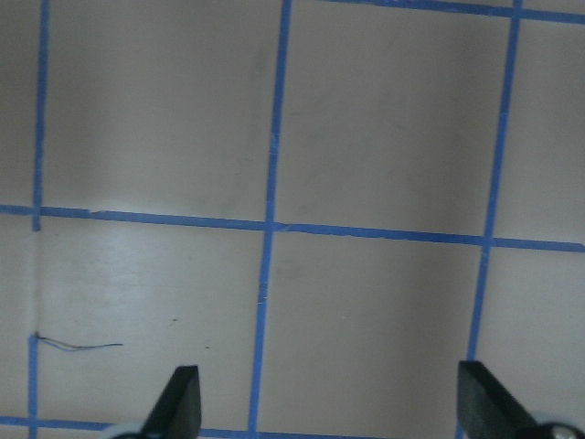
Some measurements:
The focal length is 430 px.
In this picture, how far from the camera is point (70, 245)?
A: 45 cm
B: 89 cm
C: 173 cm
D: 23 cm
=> A: 45 cm
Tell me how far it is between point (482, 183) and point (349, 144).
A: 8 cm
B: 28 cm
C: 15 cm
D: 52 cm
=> C: 15 cm
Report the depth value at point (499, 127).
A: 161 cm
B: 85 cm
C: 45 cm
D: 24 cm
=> C: 45 cm
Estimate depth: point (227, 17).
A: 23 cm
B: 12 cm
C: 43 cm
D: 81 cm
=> C: 43 cm
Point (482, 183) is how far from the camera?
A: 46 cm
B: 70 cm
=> A: 46 cm
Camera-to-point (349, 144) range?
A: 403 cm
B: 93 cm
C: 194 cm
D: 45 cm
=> D: 45 cm
